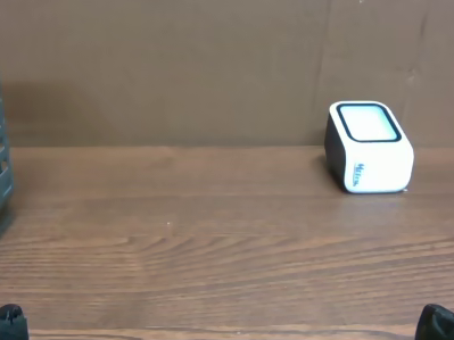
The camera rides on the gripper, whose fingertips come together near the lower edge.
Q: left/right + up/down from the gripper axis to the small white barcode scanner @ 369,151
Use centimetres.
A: Right by 19.2 cm and down by 8.3 cm.
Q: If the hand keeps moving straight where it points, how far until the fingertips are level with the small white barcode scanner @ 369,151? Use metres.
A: 0.367 m.
